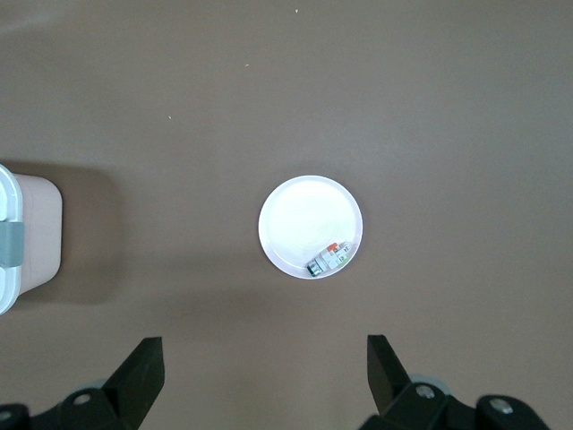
- The white plate width? [m] Answer in JSON.
- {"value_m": 0.184}
- How much distance separates the camera from the white plate? [m] Answer in JSON.
- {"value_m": 0.629}
